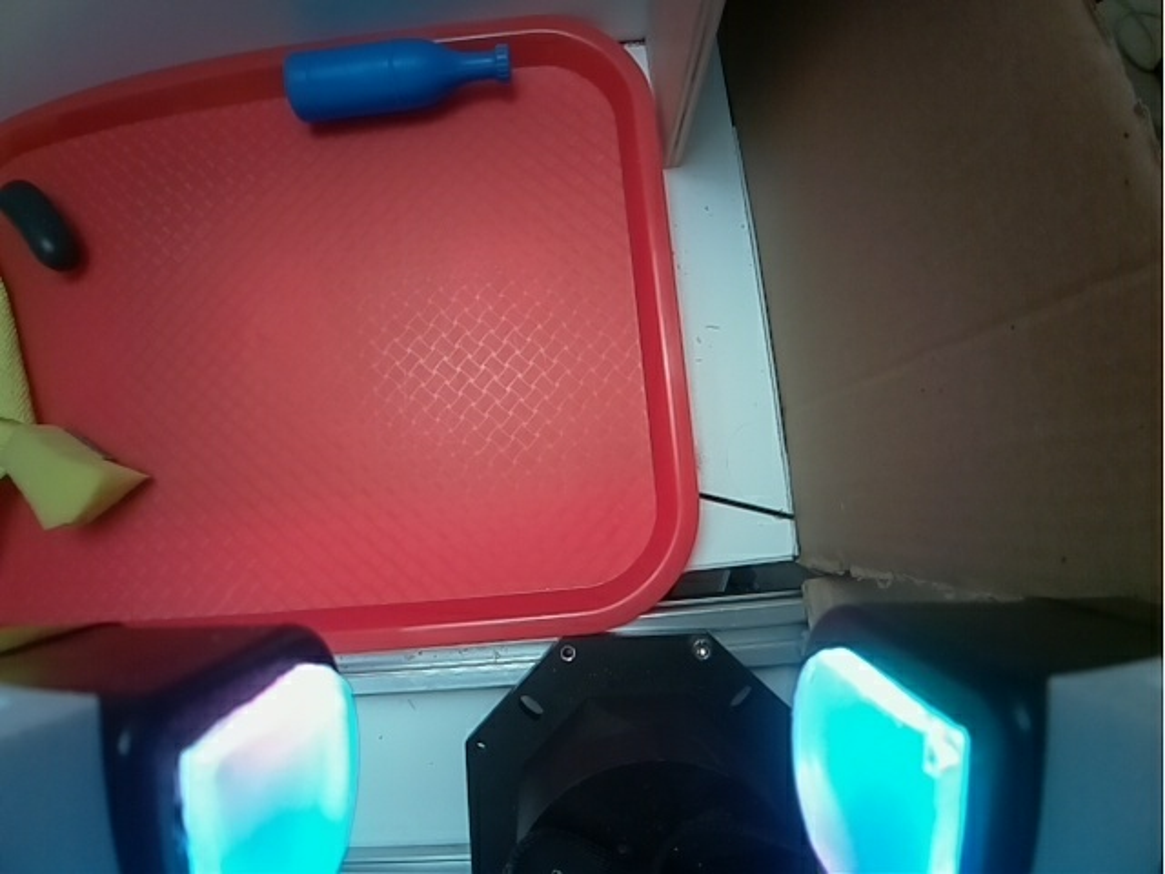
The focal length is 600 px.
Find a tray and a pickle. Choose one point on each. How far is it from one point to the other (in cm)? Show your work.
Tray: at (457, 366), depth ≈ 30.6 cm
Pickle: at (39, 226), depth ≈ 29.7 cm
Offset across the image ≈ 24.2 cm
Depth offset = 30.6 - 29.7 = 0.9 cm
Total distance = √(offset across the image² + depth offset²) = √(24.2² + 0.9²) = 24.2 cm
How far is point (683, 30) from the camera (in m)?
0.23
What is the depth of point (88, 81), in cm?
30.2
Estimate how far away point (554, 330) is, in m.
0.31
